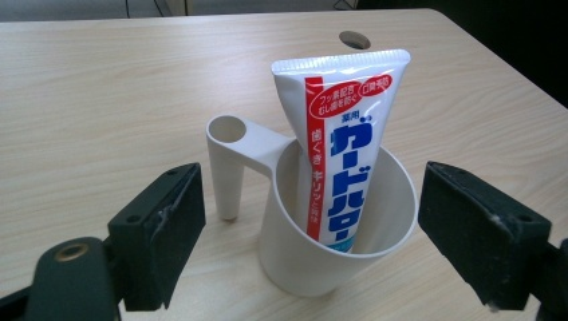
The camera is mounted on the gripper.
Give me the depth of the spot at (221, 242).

It's roughly 21.6cm from the lens.

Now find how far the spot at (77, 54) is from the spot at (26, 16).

It's about 118.9cm.

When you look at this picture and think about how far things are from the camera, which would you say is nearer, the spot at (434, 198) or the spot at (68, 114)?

the spot at (434, 198)

